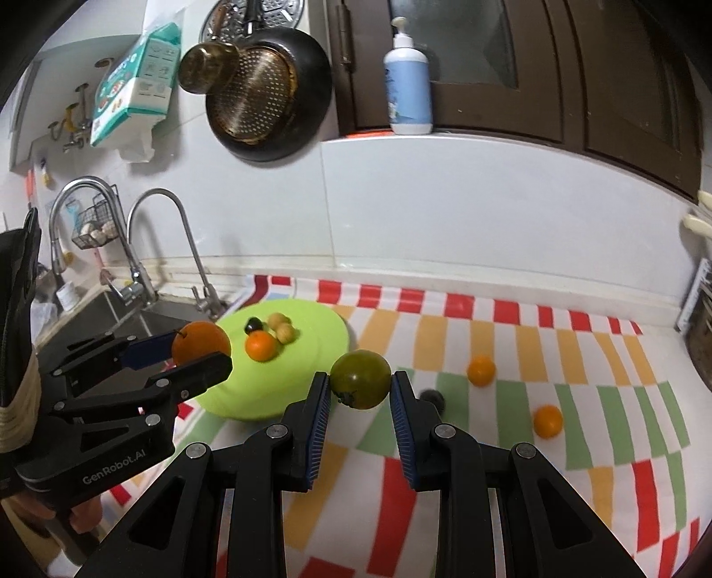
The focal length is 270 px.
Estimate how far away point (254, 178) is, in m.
0.394
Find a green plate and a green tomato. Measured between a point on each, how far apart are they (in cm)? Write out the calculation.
Green plate: at (258, 390), depth ≈ 28.9 cm
Green tomato: at (359, 378), depth ≈ 11.4 cm
Difference in the image plane ≈ 13.4 cm
Depth difference = 28.9 - 11.4 = 17.5 cm
Total distance = √(difference in the image plane² + depth difference²) = √(13.4² + 17.5²) = 22.0 cm
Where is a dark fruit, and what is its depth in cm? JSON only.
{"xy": [253, 323], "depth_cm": 36.2}
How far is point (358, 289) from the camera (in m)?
0.432
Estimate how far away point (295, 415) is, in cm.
8.6
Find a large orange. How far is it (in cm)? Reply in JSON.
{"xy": [201, 338], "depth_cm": 14.7}
